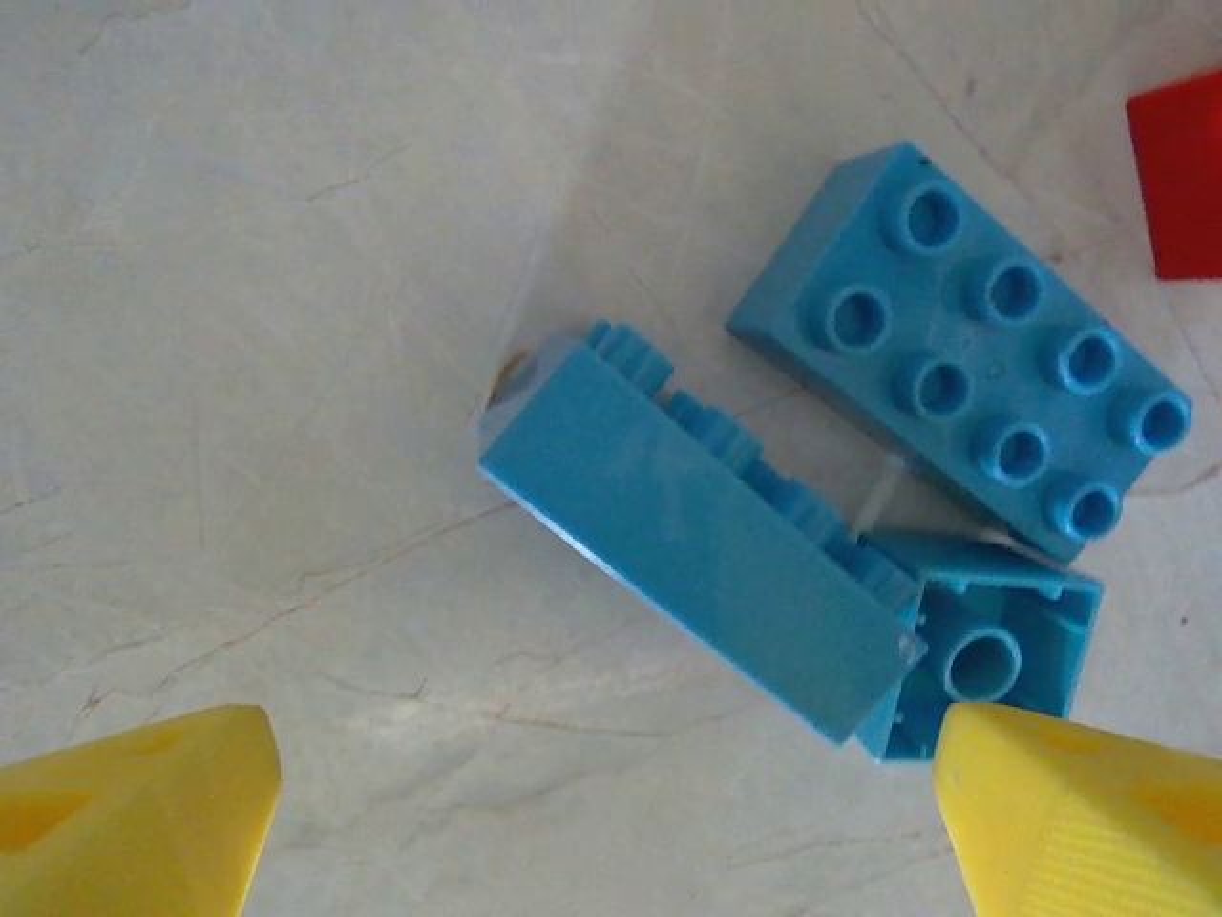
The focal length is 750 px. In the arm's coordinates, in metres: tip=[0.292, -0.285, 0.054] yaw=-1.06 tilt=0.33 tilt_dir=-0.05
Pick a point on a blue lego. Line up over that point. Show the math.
Blue lego: at (898, 300)
Spot straight below the gripper: (567, 635)
Error right in the picture ≈ 0.043 m
Error up in the picture ≈ 0.054 m
Picture right, in the arm's axes = (cos(yaw), sin(yaw)) = (cos(-1.06), sin(-1.06)) = (0.489, -0.872)
Picture up, in the arm's axes = (-sin(yaw), cos(yaw)) = (0.872, 0.489)
Move = error right × picture right + error up × picture up = 0.043 × (0.489, -0.872) + 0.054 × (0.872, 0.489) = (0.068, -0.011) m
New position = tip + move = (0.292, -0.285) + (0.068, -0.011) = (0.360, -0.296) m
Distance to move = √(0.068² + (-0.011)²) = 0.069 m
Lined up before moving (within 0.02 m)? 0.069 ≥ 0.02, so no
